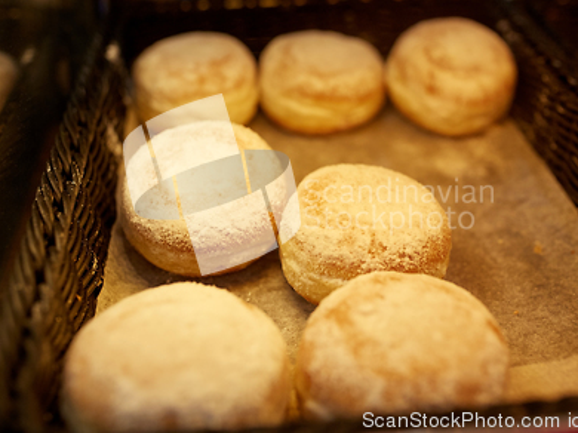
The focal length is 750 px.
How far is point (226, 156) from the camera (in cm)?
42.6
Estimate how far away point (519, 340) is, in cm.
38.6
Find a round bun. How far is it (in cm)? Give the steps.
Pixel: (399, 349)
Endpoints: (297, 358), (504, 341)
Apparent span = √((504 - 297)² + (358 - 341)²) = 208 px
Actual span ≈ 8.8 cm
Distance from the camera = focal length · actual span / apparent span = 750 · 8.8 / 208 = 31.7 cm
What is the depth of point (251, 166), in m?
0.427
